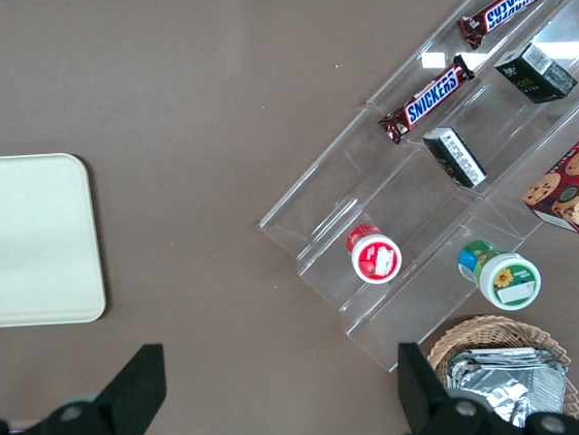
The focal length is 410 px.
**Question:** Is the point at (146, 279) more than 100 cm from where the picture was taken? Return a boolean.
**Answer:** False

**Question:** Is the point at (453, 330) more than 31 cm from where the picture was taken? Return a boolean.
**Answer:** True

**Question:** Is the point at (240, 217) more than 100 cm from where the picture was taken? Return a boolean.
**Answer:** False

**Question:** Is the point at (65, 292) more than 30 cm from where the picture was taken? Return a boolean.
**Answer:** True

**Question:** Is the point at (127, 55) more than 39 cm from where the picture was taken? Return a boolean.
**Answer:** True

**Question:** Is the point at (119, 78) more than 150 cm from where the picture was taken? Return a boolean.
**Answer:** False

